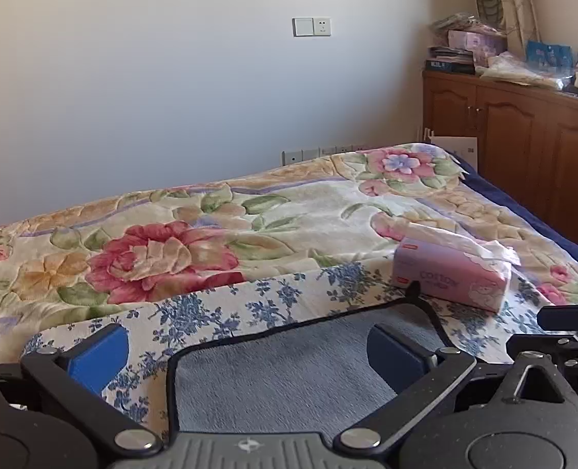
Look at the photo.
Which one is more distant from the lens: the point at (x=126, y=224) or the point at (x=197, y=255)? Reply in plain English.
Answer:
That's the point at (x=126, y=224).
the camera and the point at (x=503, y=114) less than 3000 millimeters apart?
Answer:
Yep
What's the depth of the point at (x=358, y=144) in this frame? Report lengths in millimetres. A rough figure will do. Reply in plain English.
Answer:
Its depth is about 1791 millimeters.
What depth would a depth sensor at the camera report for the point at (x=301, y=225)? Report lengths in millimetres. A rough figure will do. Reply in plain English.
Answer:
It's roughly 729 millimeters from the lens.
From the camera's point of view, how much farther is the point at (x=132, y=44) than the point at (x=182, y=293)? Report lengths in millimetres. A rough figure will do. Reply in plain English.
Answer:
The point at (x=132, y=44) is 776 millimeters farther back.
